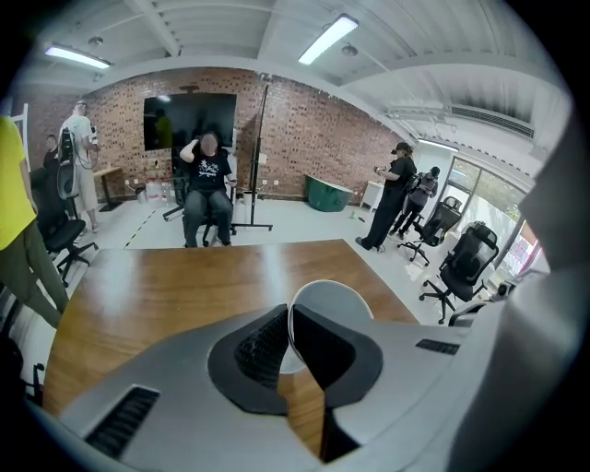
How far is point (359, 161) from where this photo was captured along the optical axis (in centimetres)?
327.6

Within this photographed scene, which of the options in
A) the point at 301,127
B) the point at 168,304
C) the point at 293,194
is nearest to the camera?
the point at 168,304

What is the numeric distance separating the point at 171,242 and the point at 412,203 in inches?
158.44

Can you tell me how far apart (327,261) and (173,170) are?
256.6 cm

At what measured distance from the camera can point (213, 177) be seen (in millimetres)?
1321

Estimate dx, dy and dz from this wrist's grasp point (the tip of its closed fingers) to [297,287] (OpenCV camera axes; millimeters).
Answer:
(10, 98, 258)

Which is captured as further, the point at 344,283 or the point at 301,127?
the point at 301,127

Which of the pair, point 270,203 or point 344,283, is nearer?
point 344,283

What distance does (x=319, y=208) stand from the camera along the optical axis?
2.98m

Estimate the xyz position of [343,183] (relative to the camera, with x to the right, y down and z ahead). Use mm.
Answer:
(1399, -1285, 3461)

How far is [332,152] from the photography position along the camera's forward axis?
291.6 cm

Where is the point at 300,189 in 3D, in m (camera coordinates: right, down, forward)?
(0.240, -0.997, 3.156)

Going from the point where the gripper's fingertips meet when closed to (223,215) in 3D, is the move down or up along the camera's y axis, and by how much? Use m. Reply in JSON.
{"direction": "up", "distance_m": 0.220}

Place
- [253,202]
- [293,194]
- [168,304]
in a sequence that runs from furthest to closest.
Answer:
[293,194] → [253,202] → [168,304]

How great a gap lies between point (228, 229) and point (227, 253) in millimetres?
1079

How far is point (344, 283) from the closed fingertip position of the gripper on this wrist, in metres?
0.35

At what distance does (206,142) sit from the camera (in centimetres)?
117.3

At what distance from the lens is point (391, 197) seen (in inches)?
61.74

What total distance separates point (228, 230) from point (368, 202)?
3.94m

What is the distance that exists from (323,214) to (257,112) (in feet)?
7.70

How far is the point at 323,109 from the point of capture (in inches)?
91.11

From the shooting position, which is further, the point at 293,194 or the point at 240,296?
the point at 293,194

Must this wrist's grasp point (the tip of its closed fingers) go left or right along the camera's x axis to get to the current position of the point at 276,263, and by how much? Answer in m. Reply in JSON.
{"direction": "left", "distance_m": 0.054}

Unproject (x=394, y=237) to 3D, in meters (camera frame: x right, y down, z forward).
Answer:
(2.229, 0.112, 2.604)

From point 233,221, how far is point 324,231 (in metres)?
1.41

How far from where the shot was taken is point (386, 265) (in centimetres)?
175.9

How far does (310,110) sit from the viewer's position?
7.428ft
